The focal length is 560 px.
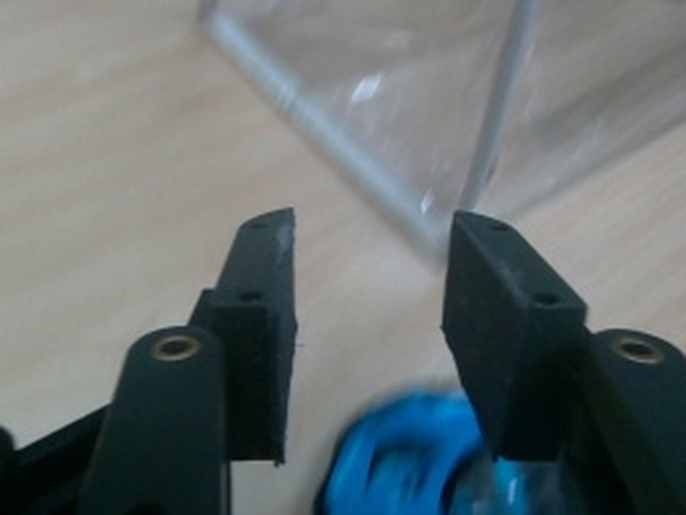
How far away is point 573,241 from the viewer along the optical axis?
0.724ft

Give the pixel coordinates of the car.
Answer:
[420,474]

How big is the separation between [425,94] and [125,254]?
15.7 cm

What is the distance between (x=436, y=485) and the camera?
0.146 metres

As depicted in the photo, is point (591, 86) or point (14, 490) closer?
point (14, 490)

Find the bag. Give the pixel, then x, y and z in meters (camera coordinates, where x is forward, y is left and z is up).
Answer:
(550, 47), at (0.295, -0.108, 0.110)

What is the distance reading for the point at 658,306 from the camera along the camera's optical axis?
205 mm

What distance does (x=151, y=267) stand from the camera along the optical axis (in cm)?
20.9

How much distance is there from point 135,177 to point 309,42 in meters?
0.121

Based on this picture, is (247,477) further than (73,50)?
No

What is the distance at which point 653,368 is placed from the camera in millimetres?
67

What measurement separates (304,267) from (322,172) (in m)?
0.050

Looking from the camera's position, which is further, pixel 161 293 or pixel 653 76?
pixel 653 76

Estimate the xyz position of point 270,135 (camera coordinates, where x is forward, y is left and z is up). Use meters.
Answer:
(0.252, 0.033, 0.055)

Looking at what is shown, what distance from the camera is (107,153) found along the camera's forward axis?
9.60 inches

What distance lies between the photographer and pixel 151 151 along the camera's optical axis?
245 millimetres

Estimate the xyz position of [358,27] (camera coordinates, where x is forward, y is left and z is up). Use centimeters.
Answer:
(30.3, -0.8, 12.6)

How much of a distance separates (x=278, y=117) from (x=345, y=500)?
0.565 feet

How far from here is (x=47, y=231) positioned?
0.218 meters
